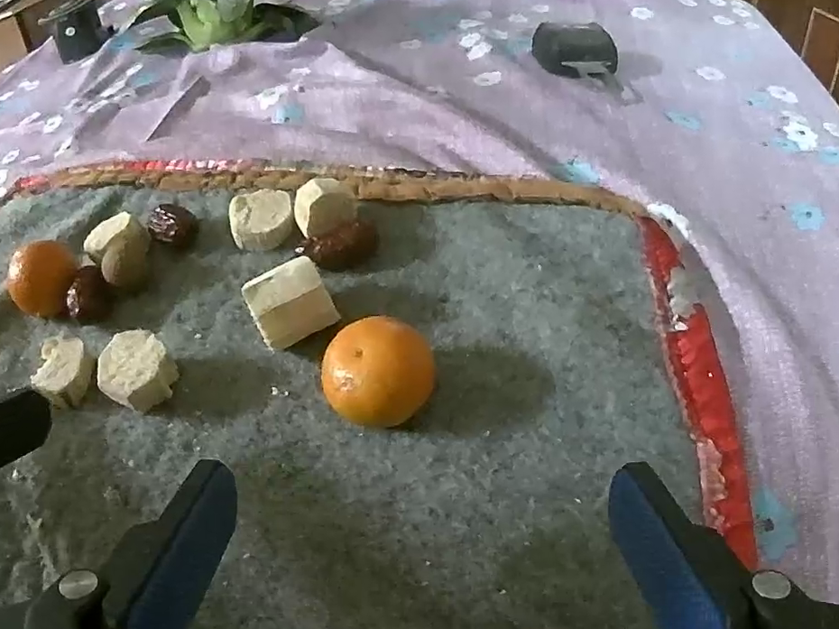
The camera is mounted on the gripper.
Prompt: I'm wondering whether the small orange located at (379, 375) is less wide than 1.4 cm. Reply YES or NO.
Response: NO

Prompt: What does the hexagonal pale chunk located at (289, 302) measure across? (in centimeters)
Response: around 2.6 cm

Prompt: Work out how far the hexagonal pale chunk located at (289, 302) is from the small orange located at (379, 375). (in centimeters)
Response: around 4.5 cm

Prompt: What's the distance from my viewpoint to the hexagonal pale chunk located at (289, 302)? (in centimeters)
Response: around 17.8 cm

